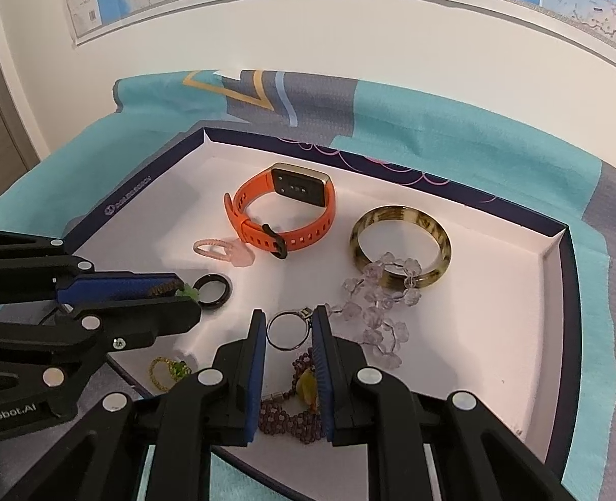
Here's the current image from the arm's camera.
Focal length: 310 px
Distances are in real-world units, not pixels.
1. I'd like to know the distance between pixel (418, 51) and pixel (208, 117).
Just about 26.6 centimetres.
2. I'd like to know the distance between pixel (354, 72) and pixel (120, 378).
Just about 31.9 centimetres.
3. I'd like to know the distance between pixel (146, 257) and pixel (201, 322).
Just about 6.9 centimetres.
